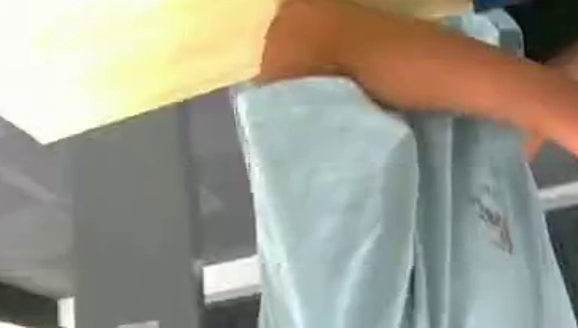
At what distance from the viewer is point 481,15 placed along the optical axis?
60.7 centimetres

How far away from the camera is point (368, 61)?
52.1cm

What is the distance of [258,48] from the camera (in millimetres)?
608

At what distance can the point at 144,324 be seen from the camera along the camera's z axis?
105.5 centimetres

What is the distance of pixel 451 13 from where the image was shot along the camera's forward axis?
0.609 meters

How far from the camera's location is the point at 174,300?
107.9 cm

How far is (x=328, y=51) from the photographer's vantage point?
525 mm

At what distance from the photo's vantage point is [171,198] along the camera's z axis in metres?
1.184
